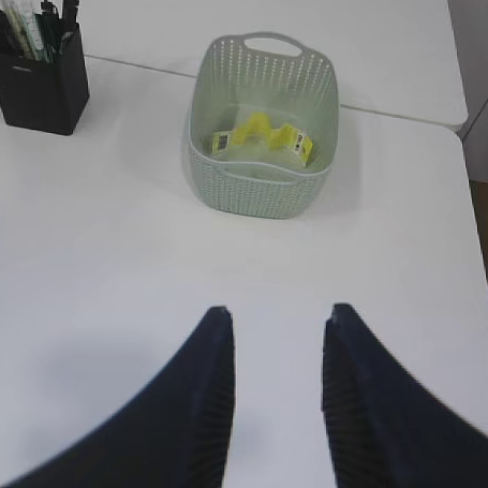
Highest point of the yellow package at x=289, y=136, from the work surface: 3.2 cm
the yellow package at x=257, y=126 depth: 61.9 cm
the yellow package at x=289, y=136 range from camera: 62.1 cm
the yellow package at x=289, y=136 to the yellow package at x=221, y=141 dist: 8.0 cm
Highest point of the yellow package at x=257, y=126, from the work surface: 3.8 cm
